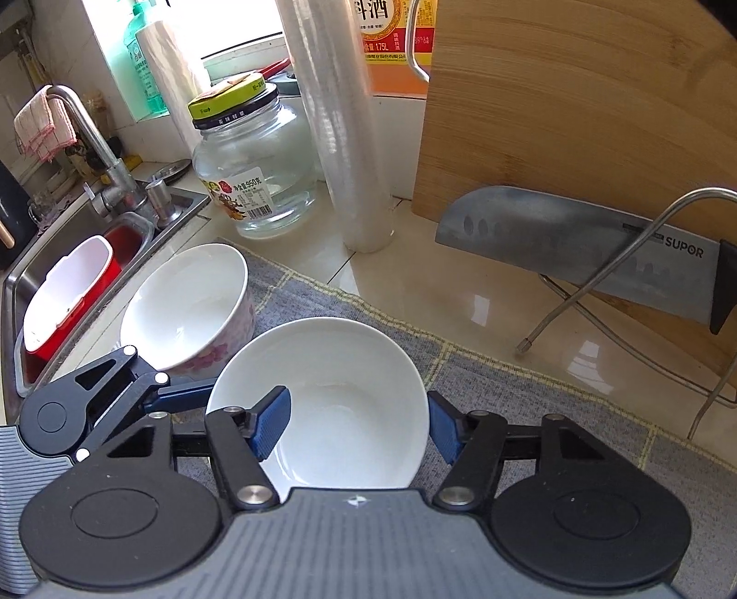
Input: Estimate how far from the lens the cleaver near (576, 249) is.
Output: ~14.8 centimetres
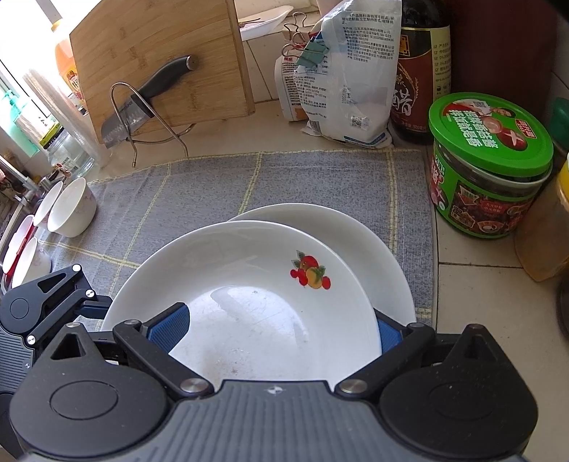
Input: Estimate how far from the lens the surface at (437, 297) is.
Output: ~16.6 centimetres
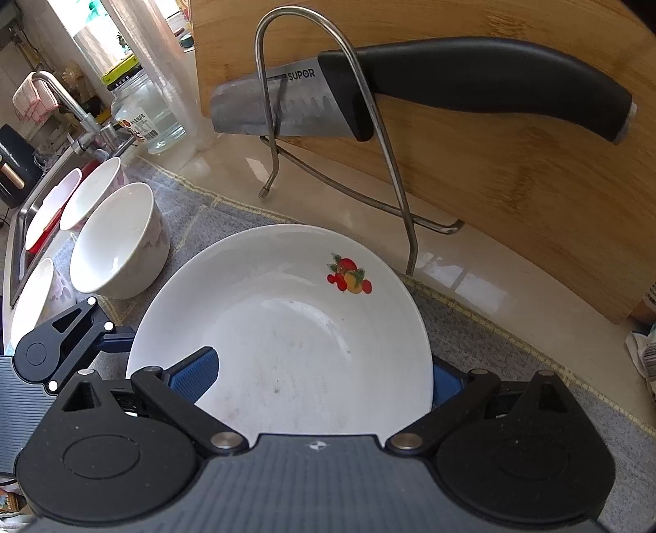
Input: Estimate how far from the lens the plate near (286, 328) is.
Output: ~17.9 centimetres
